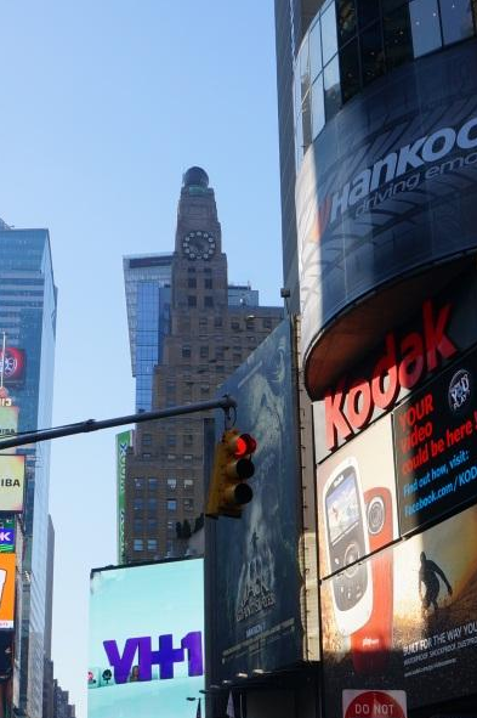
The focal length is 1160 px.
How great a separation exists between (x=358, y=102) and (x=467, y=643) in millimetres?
21924

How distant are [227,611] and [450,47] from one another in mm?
35715

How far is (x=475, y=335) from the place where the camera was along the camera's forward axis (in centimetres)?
4040

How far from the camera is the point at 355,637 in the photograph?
155 ft

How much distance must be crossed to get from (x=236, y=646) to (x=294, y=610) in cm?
929

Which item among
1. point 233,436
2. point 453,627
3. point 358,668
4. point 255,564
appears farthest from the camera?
point 255,564

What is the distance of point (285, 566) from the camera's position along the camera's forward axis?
57975 mm

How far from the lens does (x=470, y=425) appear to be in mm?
39550

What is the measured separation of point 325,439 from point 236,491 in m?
41.7

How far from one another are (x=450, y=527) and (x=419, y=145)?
14.2 m

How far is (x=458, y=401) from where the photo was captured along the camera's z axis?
133 feet

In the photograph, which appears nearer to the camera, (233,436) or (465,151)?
(233,436)

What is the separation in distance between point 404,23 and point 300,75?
8413mm

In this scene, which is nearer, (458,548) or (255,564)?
(458,548)

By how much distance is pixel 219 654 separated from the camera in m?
67.8

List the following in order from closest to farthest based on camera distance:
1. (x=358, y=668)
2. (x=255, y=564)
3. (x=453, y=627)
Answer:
(x=453, y=627), (x=358, y=668), (x=255, y=564)

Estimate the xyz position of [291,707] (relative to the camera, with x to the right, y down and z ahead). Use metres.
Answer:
(3.07, 19.96, 64.84)

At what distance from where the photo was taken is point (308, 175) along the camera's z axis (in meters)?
50.6

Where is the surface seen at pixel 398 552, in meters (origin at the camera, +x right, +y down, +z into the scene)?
(6.14, 7.38, 43.82)

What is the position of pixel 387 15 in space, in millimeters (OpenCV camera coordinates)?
(5934, -13550, 47706)

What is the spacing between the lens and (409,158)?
144 feet

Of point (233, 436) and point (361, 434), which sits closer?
point (233, 436)

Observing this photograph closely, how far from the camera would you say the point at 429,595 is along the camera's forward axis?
135 ft
